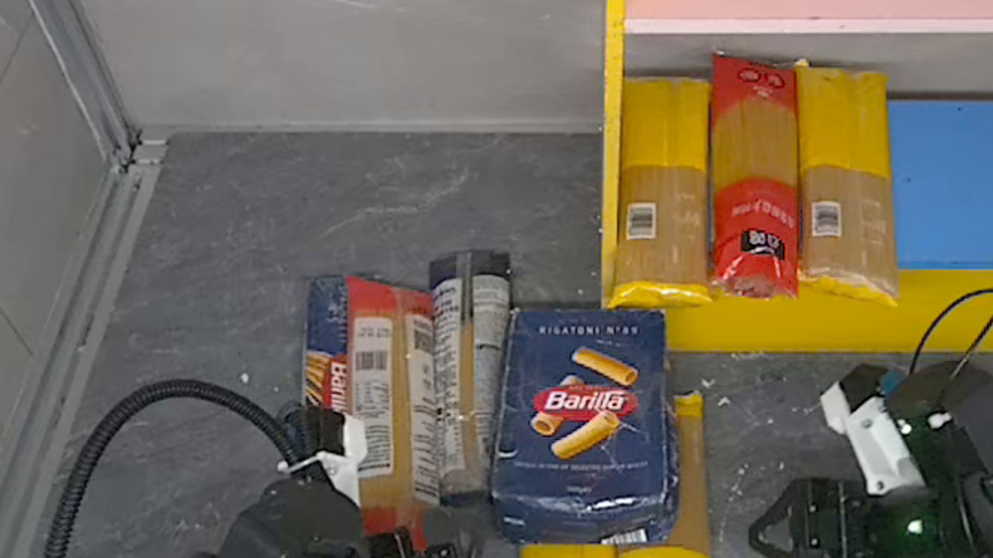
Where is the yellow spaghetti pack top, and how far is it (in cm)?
(664, 130), 99.7 cm
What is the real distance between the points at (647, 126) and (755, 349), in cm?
24.1
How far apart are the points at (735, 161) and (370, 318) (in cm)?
36.7
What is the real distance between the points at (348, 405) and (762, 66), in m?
0.50
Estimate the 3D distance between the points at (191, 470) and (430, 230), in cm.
34.0
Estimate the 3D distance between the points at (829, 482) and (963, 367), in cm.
12.4
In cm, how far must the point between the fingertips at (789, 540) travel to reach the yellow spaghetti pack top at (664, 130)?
38.4
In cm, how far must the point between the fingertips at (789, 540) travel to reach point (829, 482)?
10.6
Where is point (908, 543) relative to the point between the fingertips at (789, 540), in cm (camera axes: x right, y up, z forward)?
5.2, 3.3, -12.0
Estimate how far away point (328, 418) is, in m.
0.69
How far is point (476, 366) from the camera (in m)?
0.99
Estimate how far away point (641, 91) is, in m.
1.03
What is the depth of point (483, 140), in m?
1.22
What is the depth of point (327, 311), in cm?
103.6
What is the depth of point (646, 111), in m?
1.02
